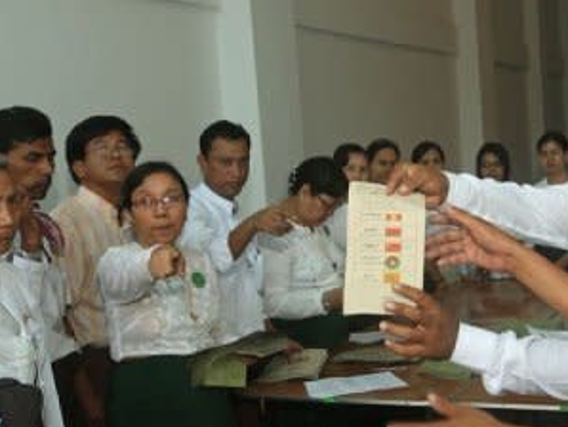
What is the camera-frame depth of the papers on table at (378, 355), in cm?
316.0
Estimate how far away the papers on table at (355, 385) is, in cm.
282.4
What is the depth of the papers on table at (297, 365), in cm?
298.2
